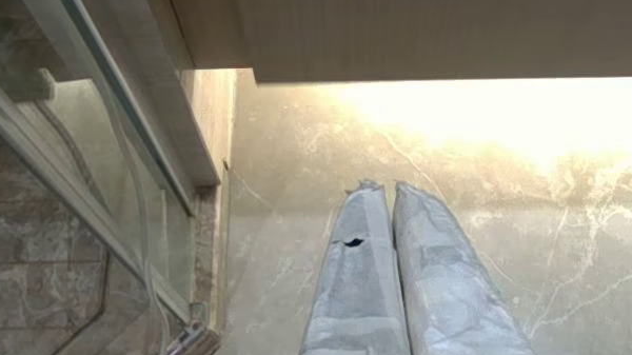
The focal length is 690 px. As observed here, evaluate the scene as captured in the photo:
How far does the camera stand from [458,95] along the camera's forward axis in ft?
2.86

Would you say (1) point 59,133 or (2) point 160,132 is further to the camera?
(2) point 160,132

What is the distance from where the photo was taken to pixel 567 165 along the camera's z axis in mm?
828

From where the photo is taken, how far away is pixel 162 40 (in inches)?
21.46

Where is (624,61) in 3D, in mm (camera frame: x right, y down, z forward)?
(290, -109, 647)

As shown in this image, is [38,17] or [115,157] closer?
[38,17]

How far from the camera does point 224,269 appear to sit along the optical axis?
764mm

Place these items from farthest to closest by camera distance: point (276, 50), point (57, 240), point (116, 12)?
point (57, 240) > point (276, 50) > point (116, 12)

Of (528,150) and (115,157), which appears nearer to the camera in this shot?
(115,157)

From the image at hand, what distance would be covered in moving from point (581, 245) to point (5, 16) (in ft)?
2.14

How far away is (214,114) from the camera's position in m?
0.73

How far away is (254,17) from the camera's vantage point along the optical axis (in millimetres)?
590

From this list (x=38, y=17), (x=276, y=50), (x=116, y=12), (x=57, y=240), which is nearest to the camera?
(x=38, y=17)

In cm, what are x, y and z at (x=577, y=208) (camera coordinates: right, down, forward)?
(31.0, 3.7, 80.1)

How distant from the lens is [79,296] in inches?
28.69

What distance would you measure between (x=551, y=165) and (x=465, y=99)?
136 millimetres

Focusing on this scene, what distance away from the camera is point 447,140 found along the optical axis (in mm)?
842

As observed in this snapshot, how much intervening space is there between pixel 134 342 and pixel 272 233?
0.20m

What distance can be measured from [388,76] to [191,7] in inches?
7.64

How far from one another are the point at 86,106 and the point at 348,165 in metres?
0.42

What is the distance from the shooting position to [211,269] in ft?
2.41

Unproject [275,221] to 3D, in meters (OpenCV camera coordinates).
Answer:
(-0.049, 0.053, 0.798)

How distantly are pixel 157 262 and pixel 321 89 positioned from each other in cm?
36.3
